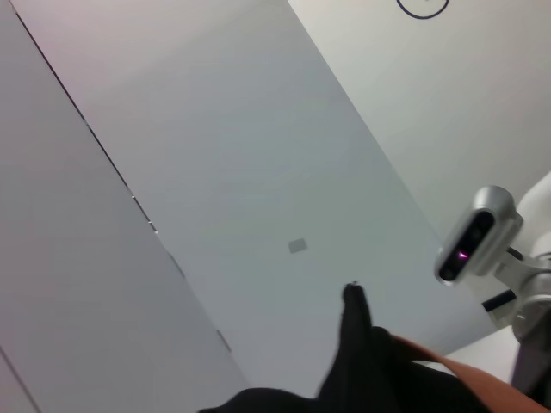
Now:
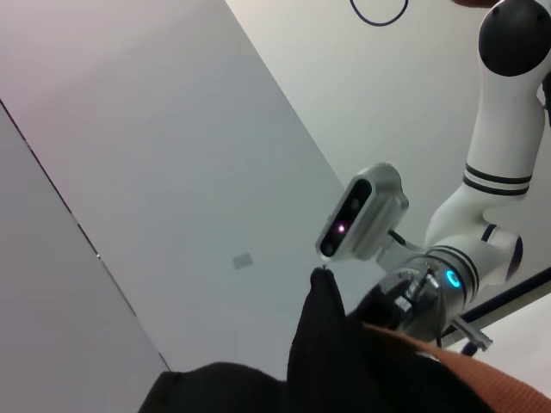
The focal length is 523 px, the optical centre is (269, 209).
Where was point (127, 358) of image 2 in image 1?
[191, 336]
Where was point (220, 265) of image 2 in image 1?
[276, 250]
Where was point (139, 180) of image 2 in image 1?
[198, 168]
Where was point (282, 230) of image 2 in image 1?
[336, 216]
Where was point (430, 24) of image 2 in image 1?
[476, 1]
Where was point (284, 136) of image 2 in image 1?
[338, 124]
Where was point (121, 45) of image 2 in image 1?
[180, 37]
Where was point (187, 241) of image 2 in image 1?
[244, 226]
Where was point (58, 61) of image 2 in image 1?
[120, 54]
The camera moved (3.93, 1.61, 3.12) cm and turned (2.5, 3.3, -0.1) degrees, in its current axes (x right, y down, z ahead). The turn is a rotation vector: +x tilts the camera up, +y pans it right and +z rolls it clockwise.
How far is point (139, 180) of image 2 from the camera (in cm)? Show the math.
In image 1: (198, 168)
Lens distortion: small
Corrected for the turn = (198, 168) rotated by (-2.5, -3.3, 0.1) degrees = (167, 190)
Disparity in x = 167 - 139 = 28 px
Pixels from centre = 167 - 269 = -102 px
Depth = (focal length * move right - pixels from centre * move ahead) / disparity = (523 * 3.93 - (-102) * 3.12) / 28 = (2055.39 - (-318.24)) / 28 = 2373.63 / 28 = 84.8 cm
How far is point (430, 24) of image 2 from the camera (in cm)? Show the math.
In image 1: (476, 1)
Lens distortion: small
Corrected for the turn = (476, 1) rotated by (-2.5, -3.3, 0.1) degrees = (439, 31)
Disparity in x = 439 - 430 = 9 px, too small to triangulate
Depth by eye ~ 180.2 cm
